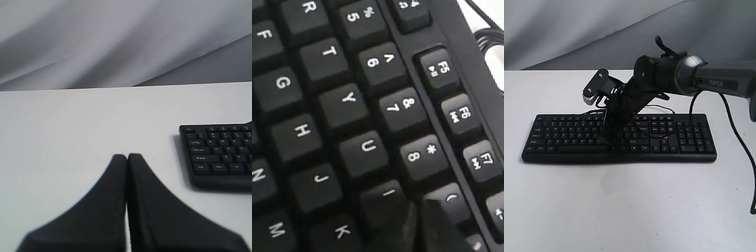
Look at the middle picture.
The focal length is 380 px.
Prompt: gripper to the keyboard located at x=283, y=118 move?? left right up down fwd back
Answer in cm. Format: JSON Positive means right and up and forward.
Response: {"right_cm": -4.7, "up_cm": 3.4, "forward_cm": 2.8}

